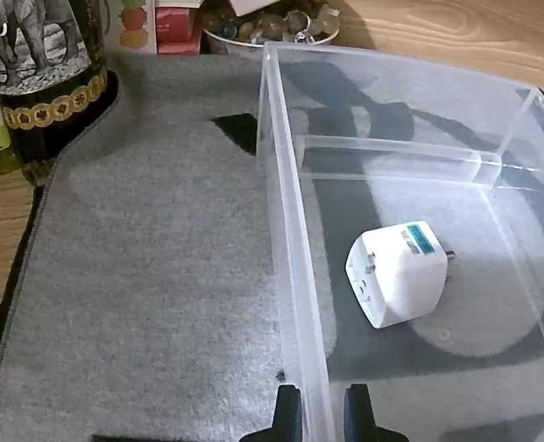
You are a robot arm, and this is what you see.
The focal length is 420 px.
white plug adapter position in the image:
(x=397, y=273)
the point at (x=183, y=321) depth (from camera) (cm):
17.5
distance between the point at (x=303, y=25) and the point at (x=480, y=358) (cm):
25.0
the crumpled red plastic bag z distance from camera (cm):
Not in the image
